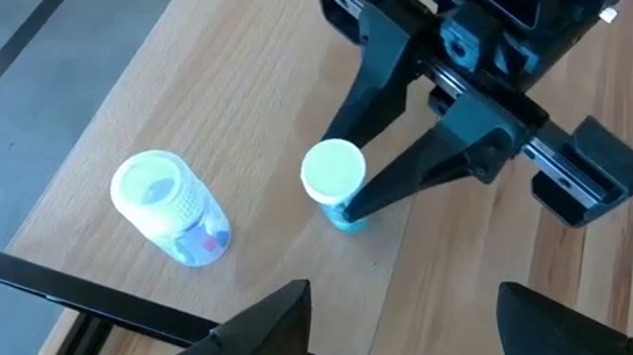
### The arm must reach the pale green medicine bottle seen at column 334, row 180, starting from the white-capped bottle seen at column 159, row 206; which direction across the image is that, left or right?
Right.

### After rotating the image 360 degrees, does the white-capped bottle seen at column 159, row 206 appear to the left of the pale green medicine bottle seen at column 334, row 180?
Yes.

